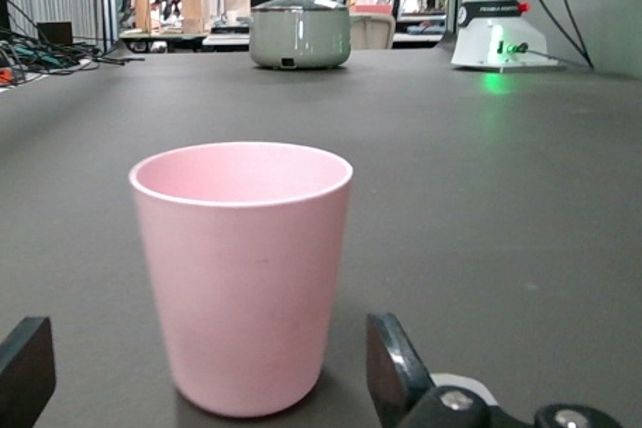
my fingertips and the pink cup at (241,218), less than 2 centimetres apart?
No.
